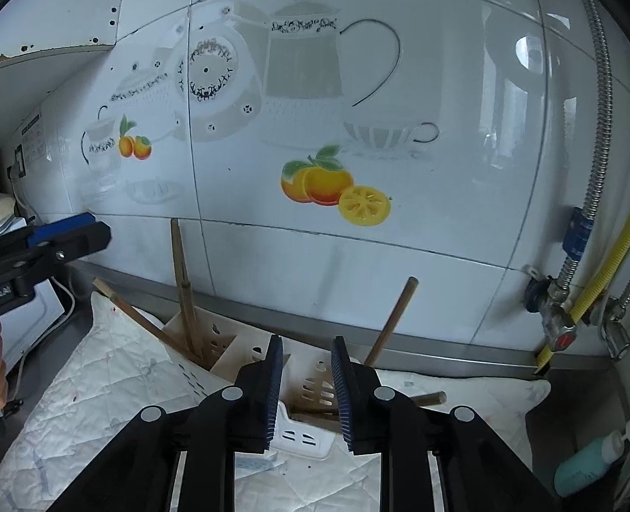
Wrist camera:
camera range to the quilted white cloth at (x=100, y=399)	0.266m
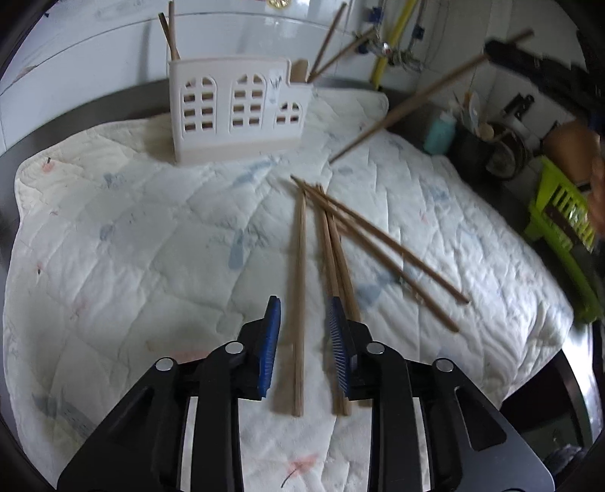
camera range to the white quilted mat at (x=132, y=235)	0.176m
